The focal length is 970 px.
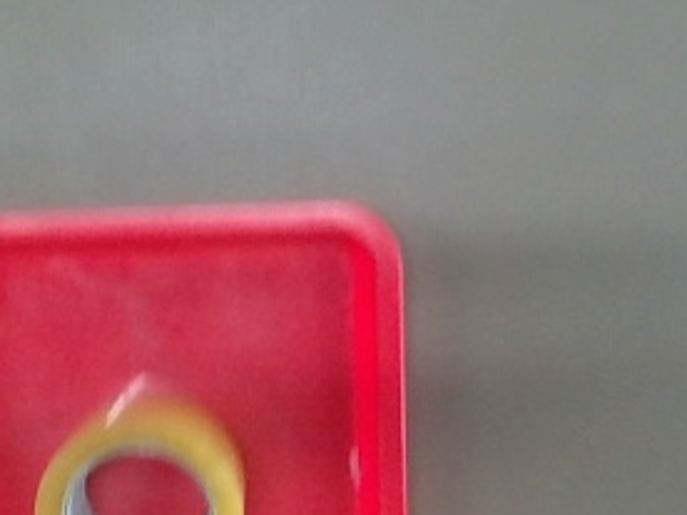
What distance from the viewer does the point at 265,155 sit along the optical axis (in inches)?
21.15

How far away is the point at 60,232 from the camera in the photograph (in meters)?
0.512

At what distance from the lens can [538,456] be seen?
568 mm

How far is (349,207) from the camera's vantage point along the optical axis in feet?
1.711

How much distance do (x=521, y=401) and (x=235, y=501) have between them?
0.174m

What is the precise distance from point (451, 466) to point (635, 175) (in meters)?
0.196

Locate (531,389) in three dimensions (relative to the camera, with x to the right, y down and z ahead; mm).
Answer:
(107, 76, 563)

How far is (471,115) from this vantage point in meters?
0.543

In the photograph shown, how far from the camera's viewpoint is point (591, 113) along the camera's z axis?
548mm

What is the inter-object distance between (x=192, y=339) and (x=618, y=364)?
0.799 ft

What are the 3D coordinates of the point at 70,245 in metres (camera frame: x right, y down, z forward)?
(-0.152, -0.007, 0.528)

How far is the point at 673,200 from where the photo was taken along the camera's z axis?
0.557 m

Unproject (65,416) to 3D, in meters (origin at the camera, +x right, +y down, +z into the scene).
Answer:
(-0.161, 0.092, 0.547)

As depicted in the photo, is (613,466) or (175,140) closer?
(175,140)

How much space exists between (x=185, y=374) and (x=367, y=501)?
0.127 meters

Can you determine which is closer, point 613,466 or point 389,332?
point 389,332

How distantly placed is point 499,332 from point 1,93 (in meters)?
0.311

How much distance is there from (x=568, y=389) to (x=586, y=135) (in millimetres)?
145

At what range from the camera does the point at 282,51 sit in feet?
1.744

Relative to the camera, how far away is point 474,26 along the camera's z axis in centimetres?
53.8
